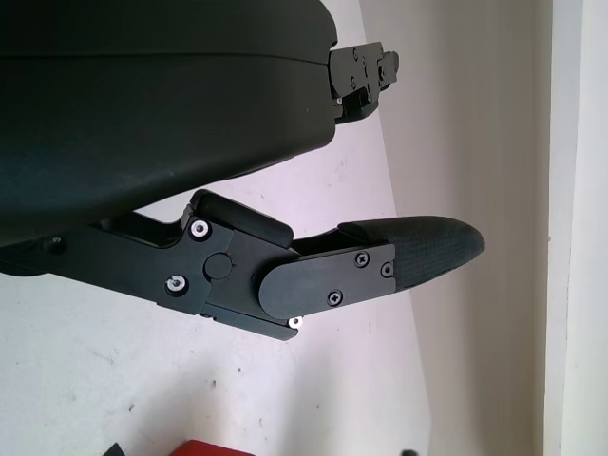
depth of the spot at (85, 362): 16 cm
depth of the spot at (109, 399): 17 cm
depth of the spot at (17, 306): 14 cm
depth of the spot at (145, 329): 18 cm
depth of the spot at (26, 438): 14 cm
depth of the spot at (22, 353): 14 cm
